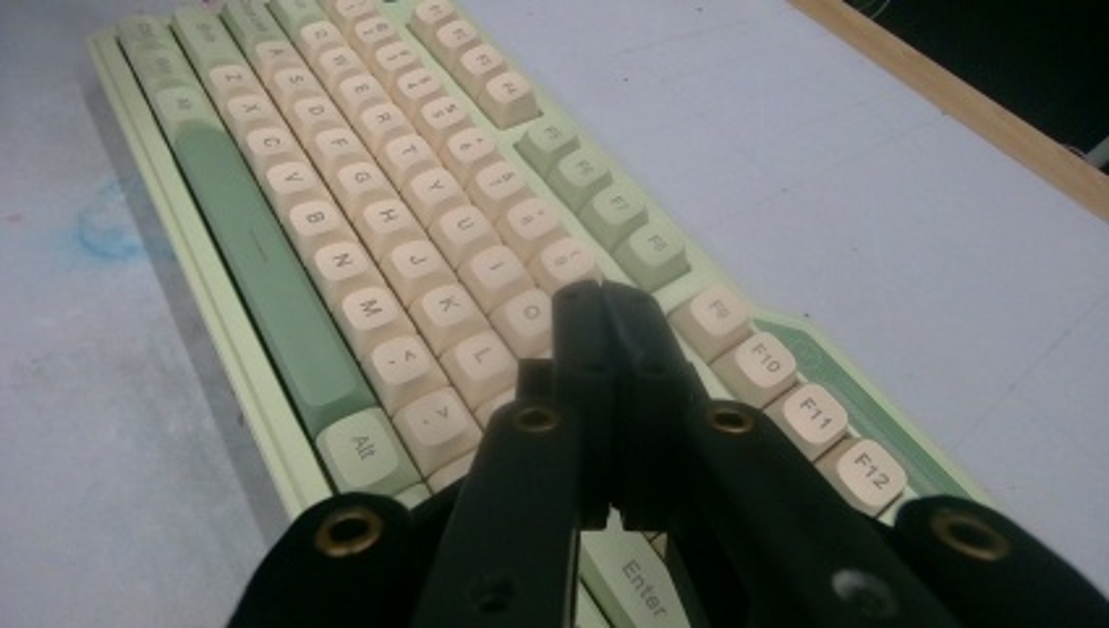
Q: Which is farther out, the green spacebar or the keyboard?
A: the keyboard
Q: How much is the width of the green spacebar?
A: 16 millimeters
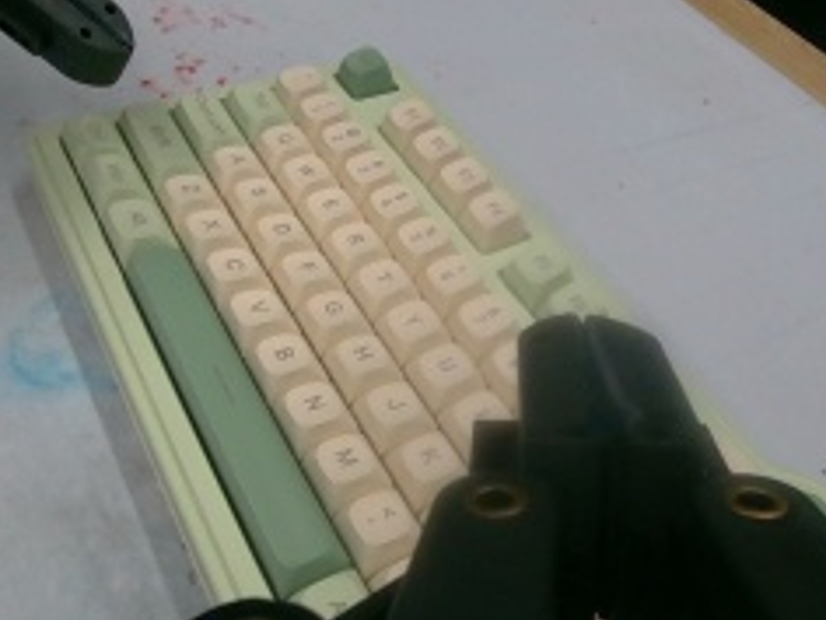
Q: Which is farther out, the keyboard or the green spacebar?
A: the keyboard
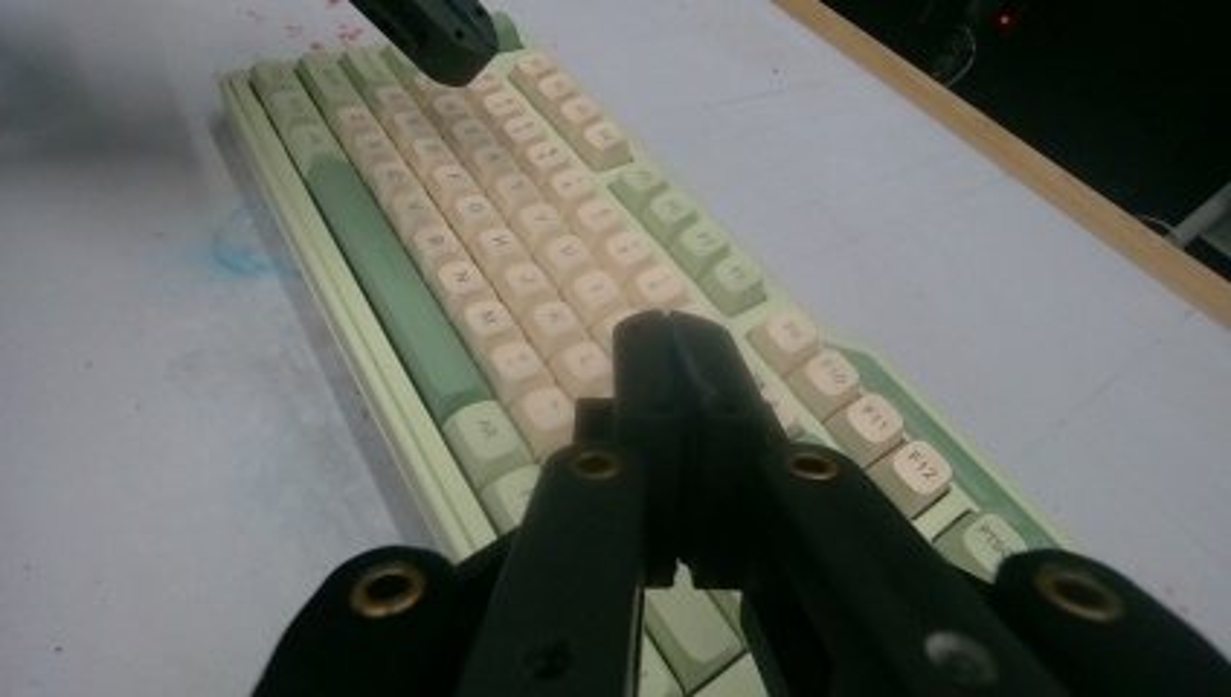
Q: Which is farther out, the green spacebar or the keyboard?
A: the keyboard
